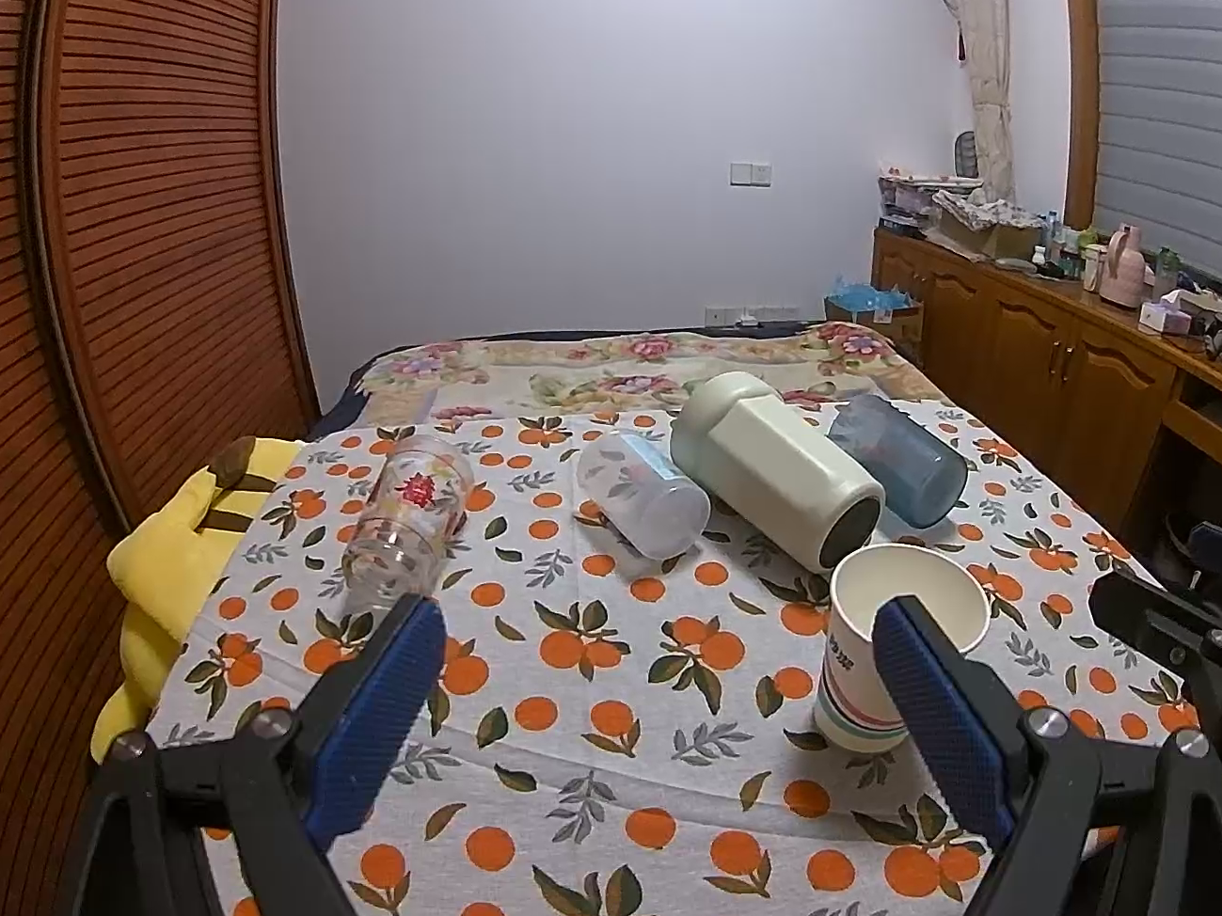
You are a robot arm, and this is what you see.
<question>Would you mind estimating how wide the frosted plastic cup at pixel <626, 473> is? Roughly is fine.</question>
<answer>A grasp on the frosted plastic cup at pixel <626, 473> requires a jaw opening of about 0.05 m.</answer>
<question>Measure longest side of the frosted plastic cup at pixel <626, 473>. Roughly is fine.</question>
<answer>The estimate for the length of the frosted plastic cup at pixel <626, 473> is 0.10 m.</answer>
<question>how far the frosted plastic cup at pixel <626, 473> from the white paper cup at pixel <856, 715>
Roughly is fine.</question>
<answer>distance from the frosted plastic cup at pixel <626, 473> to the white paper cup at pixel <856, 715> is roughly 0.20 m</answer>
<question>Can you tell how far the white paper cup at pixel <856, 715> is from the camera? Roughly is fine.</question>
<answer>The photo places the white paper cup at pixel <856, 715> at a depth of 0.22 m.</answer>
